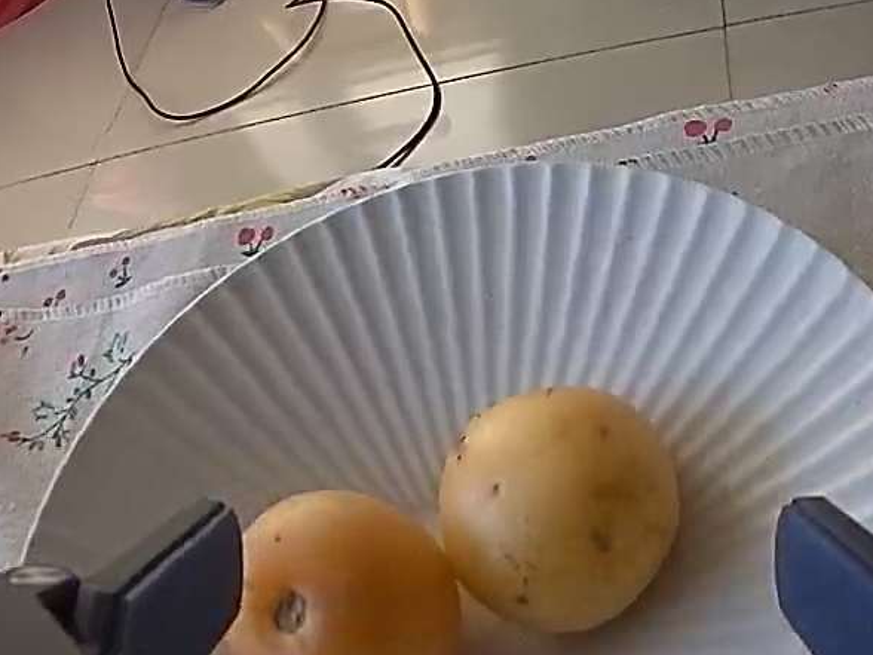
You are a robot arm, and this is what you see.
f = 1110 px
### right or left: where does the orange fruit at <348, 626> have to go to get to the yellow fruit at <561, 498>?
right

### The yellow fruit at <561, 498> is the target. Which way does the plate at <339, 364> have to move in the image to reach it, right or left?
right

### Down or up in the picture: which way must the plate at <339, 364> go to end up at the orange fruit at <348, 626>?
down

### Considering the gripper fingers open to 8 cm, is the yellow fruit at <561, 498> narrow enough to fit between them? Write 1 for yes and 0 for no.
1

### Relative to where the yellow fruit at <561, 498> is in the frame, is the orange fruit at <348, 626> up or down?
down

